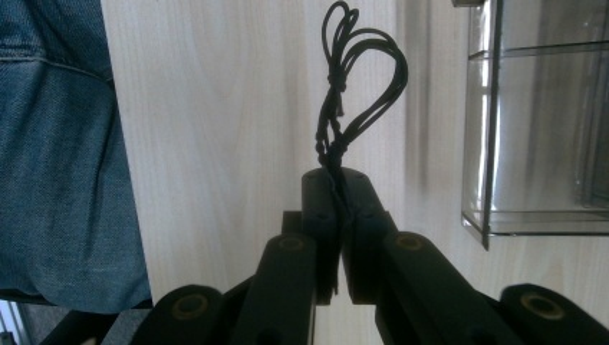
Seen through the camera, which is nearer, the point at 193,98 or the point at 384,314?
the point at 384,314

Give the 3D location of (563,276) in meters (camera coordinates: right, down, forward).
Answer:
(0.162, 0.065, 0.193)

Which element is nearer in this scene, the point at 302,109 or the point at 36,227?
the point at 302,109

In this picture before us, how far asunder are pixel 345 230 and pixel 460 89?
13.0 cm

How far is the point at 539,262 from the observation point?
0.19 meters

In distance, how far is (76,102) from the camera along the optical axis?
0.23 metres

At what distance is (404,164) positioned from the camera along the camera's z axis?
18.0 centimetres

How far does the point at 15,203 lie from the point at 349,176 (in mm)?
247

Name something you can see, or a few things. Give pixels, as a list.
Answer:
- black knotted cord [355, 79]

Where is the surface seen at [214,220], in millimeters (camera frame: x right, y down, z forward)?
(-55, 30, 192)

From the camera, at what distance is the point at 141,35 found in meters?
0.17

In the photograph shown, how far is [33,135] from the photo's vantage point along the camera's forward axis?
219 millimetres

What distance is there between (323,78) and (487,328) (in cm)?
14.5

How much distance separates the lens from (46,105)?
0.22 metres

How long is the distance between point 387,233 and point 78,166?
245 millimetres

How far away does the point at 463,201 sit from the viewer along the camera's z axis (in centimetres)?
18.4

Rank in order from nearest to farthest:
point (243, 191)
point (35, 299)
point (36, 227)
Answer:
1. point (243, 191)
2. point (36, 227)
3. point (35, 299)

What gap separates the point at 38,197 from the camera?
217 mm
